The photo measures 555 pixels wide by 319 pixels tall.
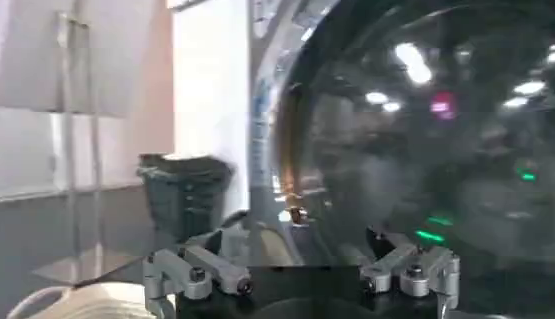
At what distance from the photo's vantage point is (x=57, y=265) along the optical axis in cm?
124.8

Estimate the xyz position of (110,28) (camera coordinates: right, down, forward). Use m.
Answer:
(-0.685, -0.536, 1.324)

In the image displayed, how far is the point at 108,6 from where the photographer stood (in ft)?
4.262

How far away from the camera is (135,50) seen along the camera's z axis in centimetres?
143.4

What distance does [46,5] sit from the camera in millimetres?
1125

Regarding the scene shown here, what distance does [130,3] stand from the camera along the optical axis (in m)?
1.370

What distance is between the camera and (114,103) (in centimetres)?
140.5

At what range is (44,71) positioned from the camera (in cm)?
116.4

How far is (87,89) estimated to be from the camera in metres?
1.301

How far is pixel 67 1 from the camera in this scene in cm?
117.7

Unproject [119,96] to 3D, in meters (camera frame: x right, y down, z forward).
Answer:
(-0.689, -0.274, 1.415)
